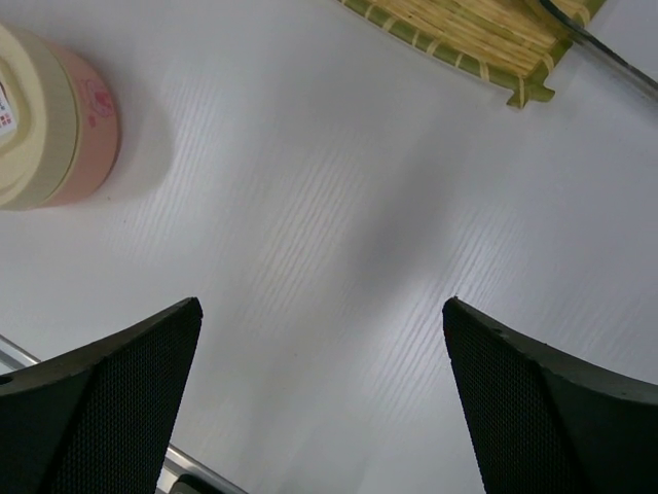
Q: State the lateral offset of the cream lid with respect to the gripper tips. Use cm. Roughly is fine.
A: left: 16
Q: How far is the cream lid beyond where the jaws currently end, along the gripper axis? Use cm. Roughly is fine.
A: 12
